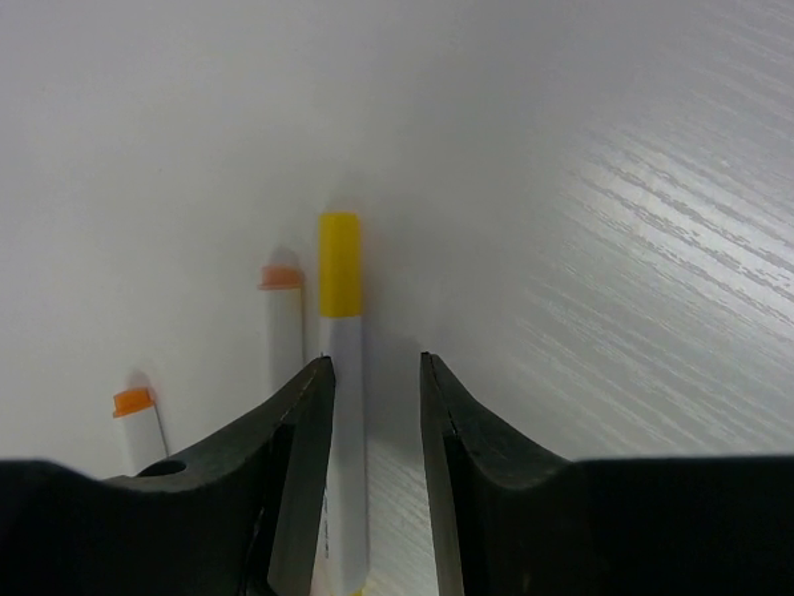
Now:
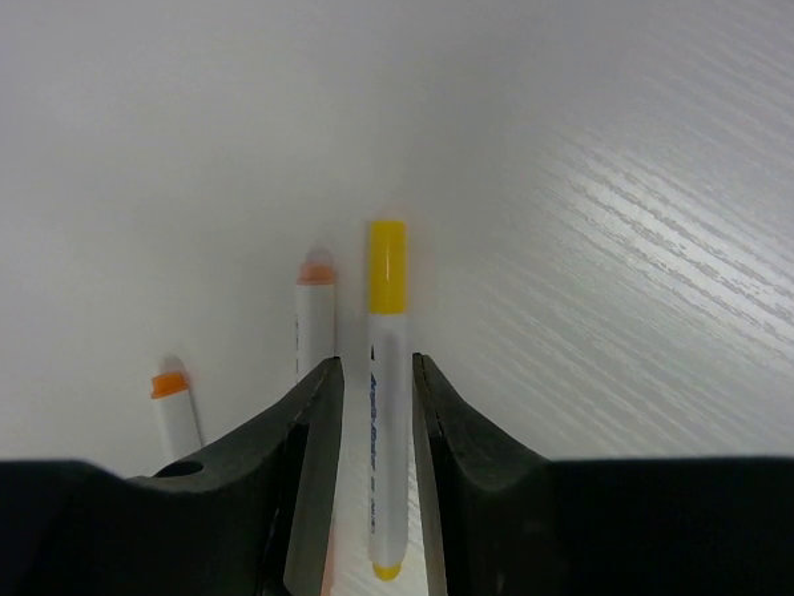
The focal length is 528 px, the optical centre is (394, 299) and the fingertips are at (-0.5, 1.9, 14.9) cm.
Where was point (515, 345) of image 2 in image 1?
[504, 351]
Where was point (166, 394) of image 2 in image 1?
[130, 412]
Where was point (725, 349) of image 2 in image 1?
[751, 351]
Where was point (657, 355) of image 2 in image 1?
[670, 360]
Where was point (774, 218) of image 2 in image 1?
out of view
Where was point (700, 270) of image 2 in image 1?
[717, 260]
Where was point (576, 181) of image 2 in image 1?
[568, 163]
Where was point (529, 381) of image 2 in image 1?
[522, 391]
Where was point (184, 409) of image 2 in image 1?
[149, 427]
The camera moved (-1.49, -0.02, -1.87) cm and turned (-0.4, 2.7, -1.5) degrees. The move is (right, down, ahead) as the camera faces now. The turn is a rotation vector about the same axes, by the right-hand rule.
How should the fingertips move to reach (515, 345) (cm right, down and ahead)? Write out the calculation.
In image 1: (504, 351)
Lens distortion: small
With the camera's turn undone = (504, 351) rotated by (0.4, -2.7, 1.5) degrees = (477, 349)
Disparity in x = 477 - 515 = -38 px
Pixels from centre = 477 - 394 = 83 px
Depth = (focal length * move right - pixels from centre * move ahead) / disparity = (528 * (-1.49) - 83 * (-1.87)) / (-38) = (-786.72 - (-155.21)) / (-38) = -631.51 / (-38) = 16.6 cm
Right of the camera = (x - centre x) * depth / focal length = (515 - 394) * 16.6 / 528 = 3.8 cm
Down from the camera = (y - centre y) * depth / focal length = (345 - 299) * 16.6 / 528 = 1.4 cm
From the fingertips = (right, down, depth) - fingertips = (3.8, 1.4, 16.6) - (-0.5, 1.9, 14.9) = (4.3, -0.5, 1.7) cm
Would closing now pinch that exact spot? maybe
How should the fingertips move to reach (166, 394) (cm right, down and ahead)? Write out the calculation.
In image 1: (130, 412)
Lens distortion: small
With the camera's turn undone = (130, 412) rotated by (0.4, -2.7, 1.5) degrees = (96, 404)
Disparity in x = 96 - 166 = -70 px
Pixels from centre = 96 - 394 = -298 px
Depth = (focal length * move right - pixels from centre * move ahead) / disparity = (528 * (-1.49) - (-298) * (-1.87)) / (-70) = (-786.72 - 557.26) / (-70) = -1343.98 / (-70) = 19.2 cm
Right of the camera = (x - centre x) * depth / focal length = (166 - 394) * 19.2 / 528 = -8.3 cm
Down from the camera = (y - centre y) * depth / focal length = (394 - 299) * 19.2 / 528 = 3.5 cm
From the fingertips = (right, down, depth) - fingertips = (-8.3, 3.5, 19.2) - (-0.5, 1.9, 14.9) = (-7.8, 1.6, 4.3) cm
Would closing now pinch that exact spot? no
